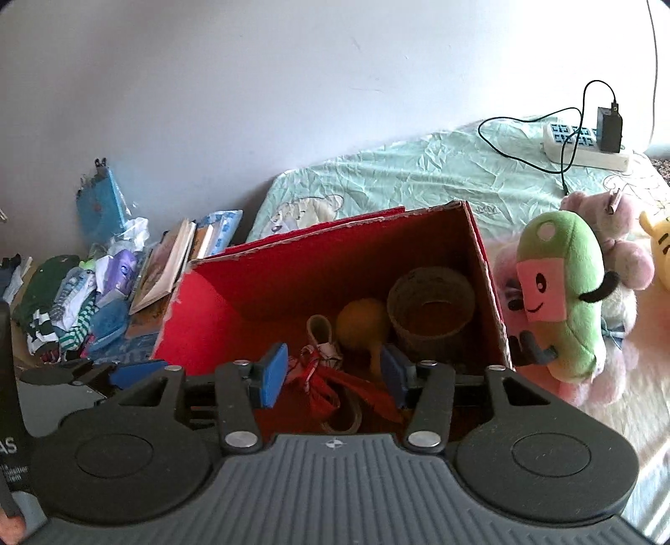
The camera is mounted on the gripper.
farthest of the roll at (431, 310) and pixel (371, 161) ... pixel (371, 161)
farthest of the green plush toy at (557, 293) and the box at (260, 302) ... the box
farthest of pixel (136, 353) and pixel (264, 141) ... pixel (264, 141)
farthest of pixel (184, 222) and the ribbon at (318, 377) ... pixel (184, 222)
